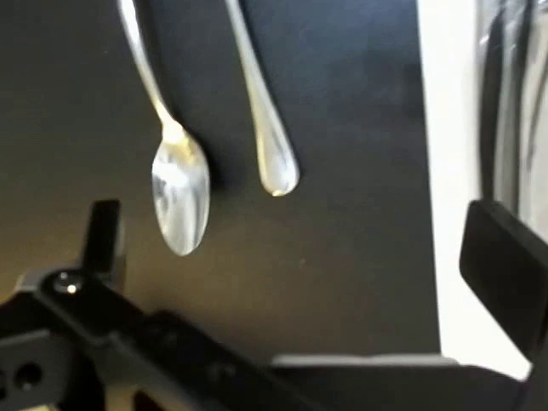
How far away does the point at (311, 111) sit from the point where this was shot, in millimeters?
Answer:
Approximately 308 mm
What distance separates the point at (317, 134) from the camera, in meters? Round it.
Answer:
Approximately 0.31 m
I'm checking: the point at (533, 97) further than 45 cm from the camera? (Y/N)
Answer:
N
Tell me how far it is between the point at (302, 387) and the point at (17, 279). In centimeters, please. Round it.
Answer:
Approximately 42 cm
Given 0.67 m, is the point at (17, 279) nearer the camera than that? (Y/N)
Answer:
Y
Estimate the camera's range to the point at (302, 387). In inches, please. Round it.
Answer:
Approximately 4 in
